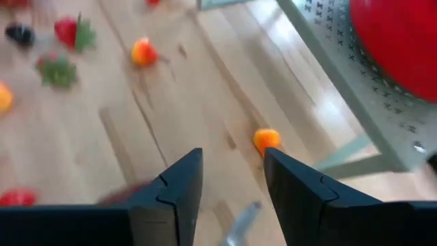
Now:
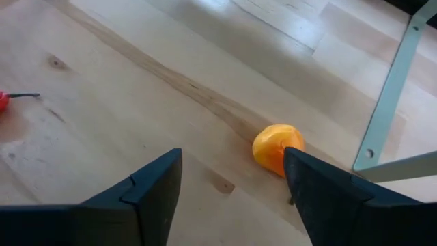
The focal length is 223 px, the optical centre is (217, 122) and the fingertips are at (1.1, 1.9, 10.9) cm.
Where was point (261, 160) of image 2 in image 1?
[255, 142]
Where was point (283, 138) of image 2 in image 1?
[270, 135]
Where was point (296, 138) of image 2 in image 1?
[277, 139]
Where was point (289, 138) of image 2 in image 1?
[273, 137]
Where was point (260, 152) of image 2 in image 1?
[256, 137]
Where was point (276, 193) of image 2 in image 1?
[255, 162]
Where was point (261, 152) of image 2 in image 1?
[257, 138]
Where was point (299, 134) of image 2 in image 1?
[278, 138]
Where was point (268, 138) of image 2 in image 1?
[263, 132]
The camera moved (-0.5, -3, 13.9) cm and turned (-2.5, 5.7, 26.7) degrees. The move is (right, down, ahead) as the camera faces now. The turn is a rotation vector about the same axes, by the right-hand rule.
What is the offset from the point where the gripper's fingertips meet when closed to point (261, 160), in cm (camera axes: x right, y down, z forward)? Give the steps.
Match in image 1: (255, 142)
Lens distortion: small
With the camera's turn undone = (255, 142) rotated by (2.5, -5.7, -26.7) degrees = (236, 118)
Parallax in y = 118 - 160 = -42 px
Pixels from centre = 118 - 122 = -4 px
Depth = (focal length * move down - pixels from centre * move ahead) / parallax = (223 * (-3) - (-4) * 13.9) / (-42) = (-669 - (-55.6)) / (-42) = -613.4 / (-42) = 14.6 cm
Right of the camera = (x - centre x) * depth / focal length = (261 - 217) * 14.6 / 223 = 2.9 cm
Down from the camera = (y - centre y) * depth / focal length = (160 - 122) * 14.6 / 223 = 2.5 cm
Offset = (right, down, depth) - fingertips = (2.9, 2.5, 14.6) - (1.1, 1.9, 10.9) = (1.8, 0.6, 3.7) cm
Is that point where the fingertips would close? no
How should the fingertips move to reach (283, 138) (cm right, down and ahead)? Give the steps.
Match in image 1: (270, 135)
Lens distortion: small
With the camera's turn undone = (270, 135) rotated by (2.5, -5.7, -26.7) degrees = (246, 106)
Parallax in x = 246 - 283 = -37 px
Pixels from centre = 246 - 217 = 29 px
Depth = (focal length * move right - pixels from centre * move ahead) / parallax = (223 * (-0.5) - 29 * 13.9) / (-37) = (-111.5 - 403.1) / (-37) = -514.6 / (-37) = 13.9 cm
Right of the camera = (x - centre x) * depth / focal length = (283 - 217) * 13.9 / 223 = 4.1 cm
Down from the camera = (y - centre y) * depth / focal length = (138 - 122) * 13.9 / 223 = 1.0 cm
Offset = (right, down, depth) - fingertips = (4.1, 1.0, 13.9) - (1.1, 1.9, 10.9) = (3.0, -0.9, 3.0) cm
Is that point where the fingertips would close? no
